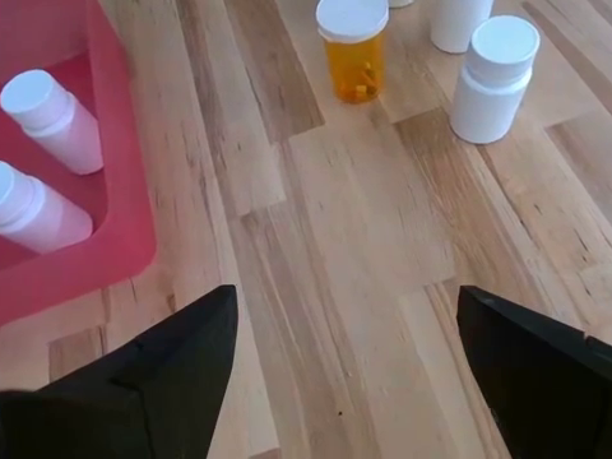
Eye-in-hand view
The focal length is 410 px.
| camera range to the point at (x=602, y=249) | 23.3 cm |
| the point at (x=432, y=277) distance from the point at (x=179, y=35) | 30.6 cm |
| farther from camera (the point at (x=179, y=35) vs the point at (x=432, y=277)) | the point at (x=179, y=35) |
| the point at (x=376, y=148) vs the point at (x=573, y=355) farther | the point at (x=376, y=148) |
| the point at (x=179, y=194) depth value | 30.0 cm |
